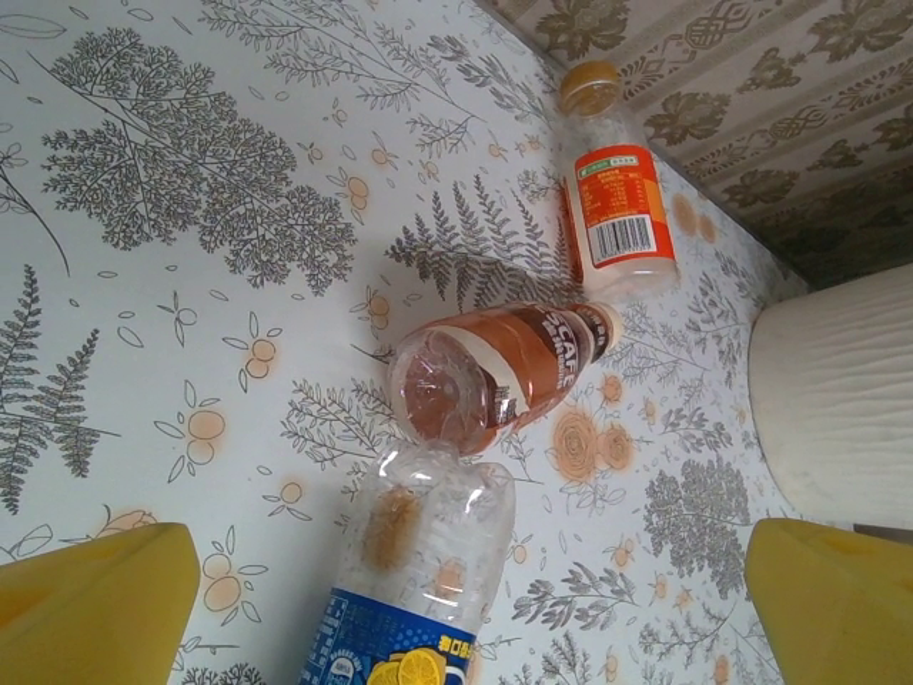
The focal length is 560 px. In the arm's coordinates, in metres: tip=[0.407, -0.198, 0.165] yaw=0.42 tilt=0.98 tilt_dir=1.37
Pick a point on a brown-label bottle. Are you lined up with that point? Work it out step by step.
Brown-label bottle: at (500, 387)
Spot straight below the gripper: (205, 530)
Offset right in the picture ≈ 0.085 m
Offset up in the picture ≈ 0.052 m
Picture right, in the arm's axes = (cos(yaw), sin(yaw)) = (cos(0.42), sin(0.42)) = (0.913, 0.408)
Picture up, in the arm's axes = (-sin(yaw), cos(yaw)) = (-0.408, 0.913)
Move = offset right * picture right + offset up * picture up = 0.085 * (0.913, 0.408) + 0.052 * (-0.408, 0.913) = (0.056, 0.082) m
Target = tip + move = (0.407, -0.198) + (0.056, 0.082) = (0.463, -0.116) m
Distance to move = sqrt(0.056^2 + 0.082^2) = 0.099 m
Lined up (within 0.02 m)? 0.099 >= 0.02, so no
